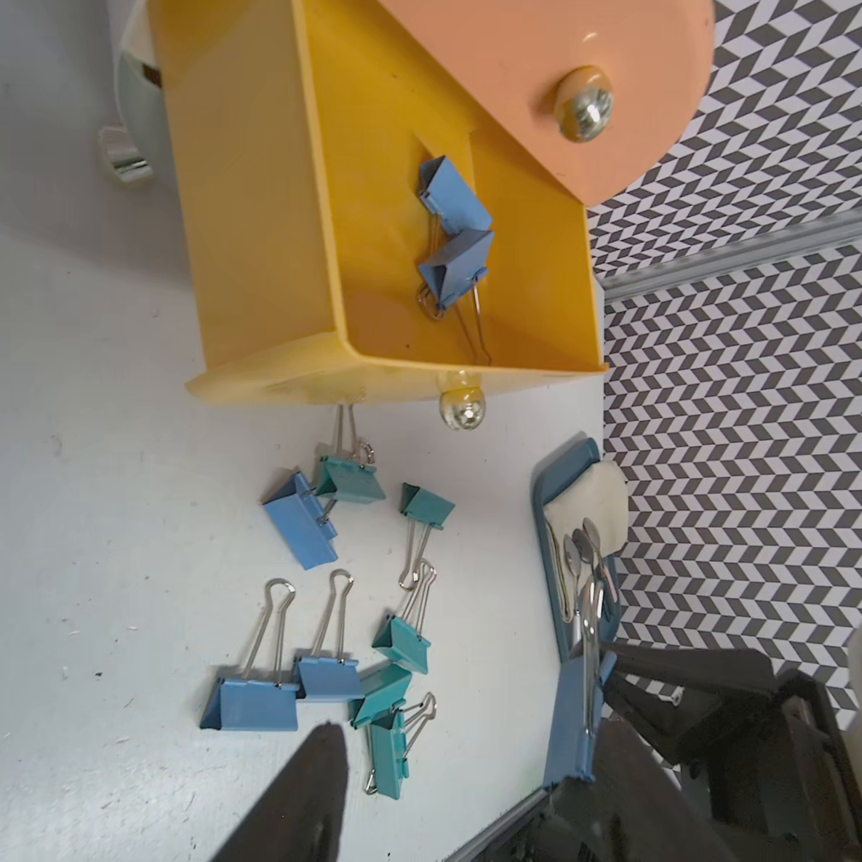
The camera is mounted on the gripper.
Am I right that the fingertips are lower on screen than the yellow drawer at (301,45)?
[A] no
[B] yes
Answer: B
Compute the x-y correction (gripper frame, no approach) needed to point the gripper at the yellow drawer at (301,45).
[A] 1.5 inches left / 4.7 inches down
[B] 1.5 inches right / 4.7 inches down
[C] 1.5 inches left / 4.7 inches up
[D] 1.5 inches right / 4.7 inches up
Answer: C
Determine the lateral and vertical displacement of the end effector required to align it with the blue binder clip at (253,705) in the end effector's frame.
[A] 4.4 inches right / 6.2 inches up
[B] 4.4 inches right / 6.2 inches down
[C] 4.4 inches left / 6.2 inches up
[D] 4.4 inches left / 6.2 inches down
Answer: D
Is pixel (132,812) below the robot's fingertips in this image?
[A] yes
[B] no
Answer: A
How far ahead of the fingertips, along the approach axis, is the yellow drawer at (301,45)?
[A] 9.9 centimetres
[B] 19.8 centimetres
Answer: A
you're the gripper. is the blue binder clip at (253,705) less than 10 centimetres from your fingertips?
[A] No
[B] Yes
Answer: A
